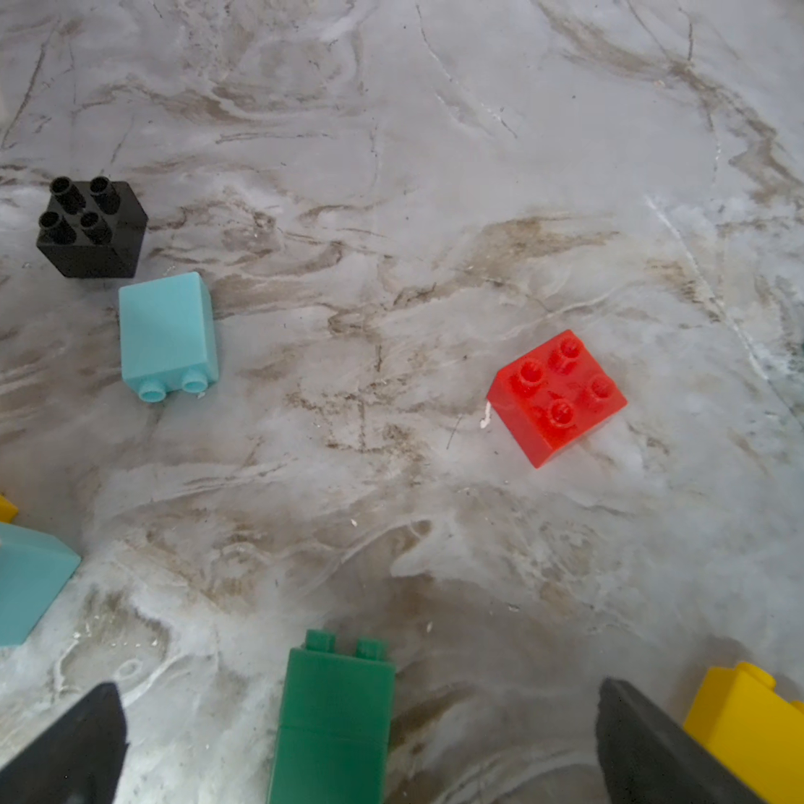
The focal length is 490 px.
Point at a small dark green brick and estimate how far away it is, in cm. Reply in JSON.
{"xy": [332, 736], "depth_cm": 13.6}
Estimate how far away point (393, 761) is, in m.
0.147
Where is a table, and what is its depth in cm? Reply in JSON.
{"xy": [431, 188], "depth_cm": 21.9}
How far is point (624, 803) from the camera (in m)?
0.086
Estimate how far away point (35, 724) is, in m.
0.154
